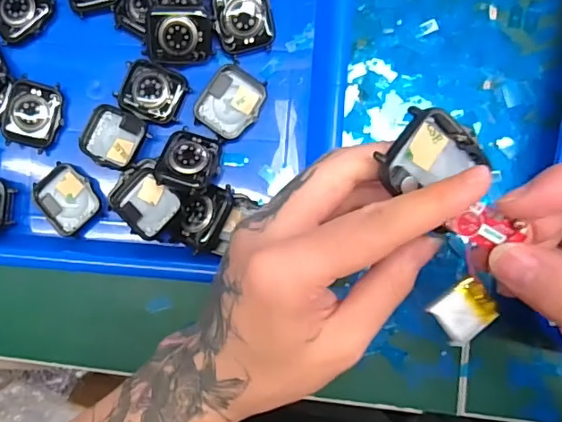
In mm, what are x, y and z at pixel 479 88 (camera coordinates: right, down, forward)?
(126, -79, 346)

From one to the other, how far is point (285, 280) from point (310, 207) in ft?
0.11

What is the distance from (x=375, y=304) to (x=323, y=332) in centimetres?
2.5

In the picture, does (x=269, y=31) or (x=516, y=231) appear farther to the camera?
(x=269, y=31)

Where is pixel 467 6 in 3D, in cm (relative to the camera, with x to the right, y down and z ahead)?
(12.0, -13.4, 34.8)

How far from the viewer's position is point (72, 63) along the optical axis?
13.03 inches

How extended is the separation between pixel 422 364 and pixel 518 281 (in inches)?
6.29

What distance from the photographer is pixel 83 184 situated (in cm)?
32.5

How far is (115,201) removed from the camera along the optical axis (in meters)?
0.32

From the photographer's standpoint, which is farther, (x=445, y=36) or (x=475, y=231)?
(x=445, y=36)

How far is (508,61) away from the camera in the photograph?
0.34 meters

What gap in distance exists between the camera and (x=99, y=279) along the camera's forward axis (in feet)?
1.12

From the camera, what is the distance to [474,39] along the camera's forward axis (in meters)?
0.35

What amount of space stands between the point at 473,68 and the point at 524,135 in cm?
5.4

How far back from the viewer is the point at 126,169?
319mm

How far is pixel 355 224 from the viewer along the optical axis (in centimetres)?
18.6

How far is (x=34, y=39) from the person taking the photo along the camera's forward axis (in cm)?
32.9

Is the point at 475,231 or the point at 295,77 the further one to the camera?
the point at 295,77

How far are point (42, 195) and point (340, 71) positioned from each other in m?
0.21

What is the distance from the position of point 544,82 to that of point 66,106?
0.32m

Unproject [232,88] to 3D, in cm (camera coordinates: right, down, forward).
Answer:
(-3.3, -8.2, 33.3)
